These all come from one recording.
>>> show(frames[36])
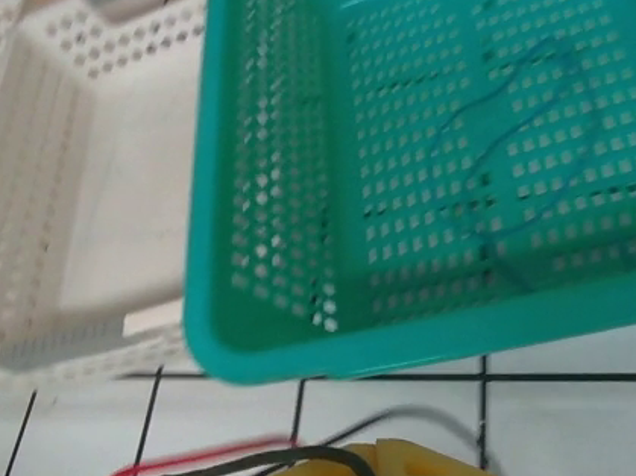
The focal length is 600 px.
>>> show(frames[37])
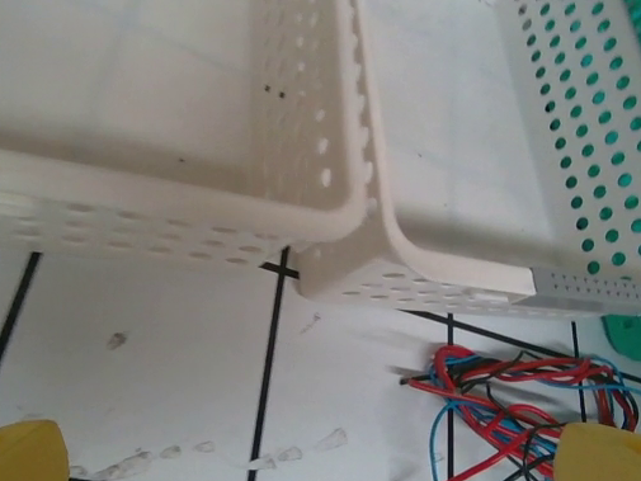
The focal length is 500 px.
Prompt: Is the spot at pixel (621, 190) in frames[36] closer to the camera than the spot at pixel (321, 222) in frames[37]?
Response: Nope

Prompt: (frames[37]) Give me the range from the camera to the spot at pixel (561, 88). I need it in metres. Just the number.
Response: 0.351

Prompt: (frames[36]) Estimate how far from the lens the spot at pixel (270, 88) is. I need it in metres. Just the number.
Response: 0.349

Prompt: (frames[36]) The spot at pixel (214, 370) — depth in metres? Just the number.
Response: 0.231

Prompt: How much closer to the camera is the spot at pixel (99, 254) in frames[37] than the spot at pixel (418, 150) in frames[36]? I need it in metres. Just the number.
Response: 0.175

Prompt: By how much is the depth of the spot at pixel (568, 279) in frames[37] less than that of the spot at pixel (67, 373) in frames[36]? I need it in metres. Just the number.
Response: 0.171

